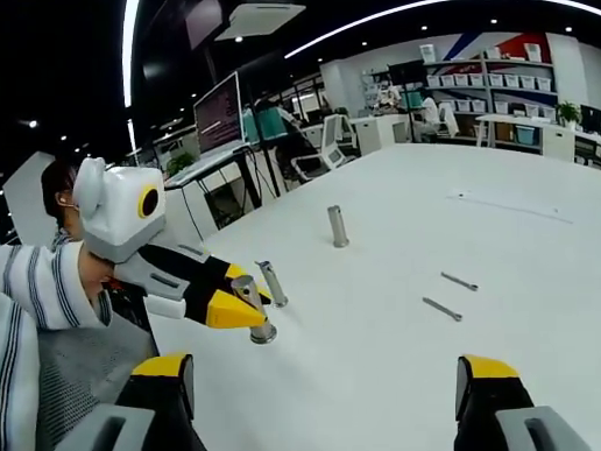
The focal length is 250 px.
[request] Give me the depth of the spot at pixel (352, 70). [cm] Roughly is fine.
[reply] 537 centimetres.
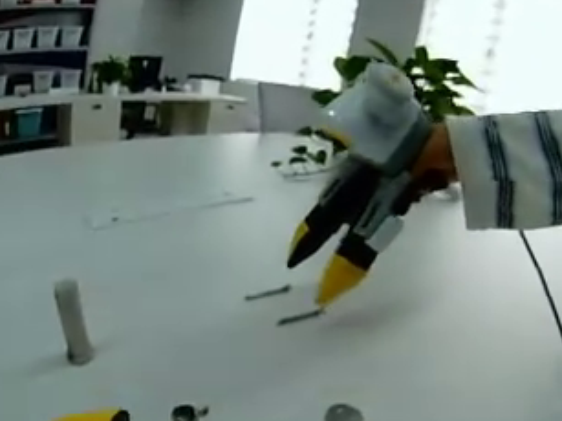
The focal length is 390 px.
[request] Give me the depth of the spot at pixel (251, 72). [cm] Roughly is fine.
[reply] 416 centimetres.
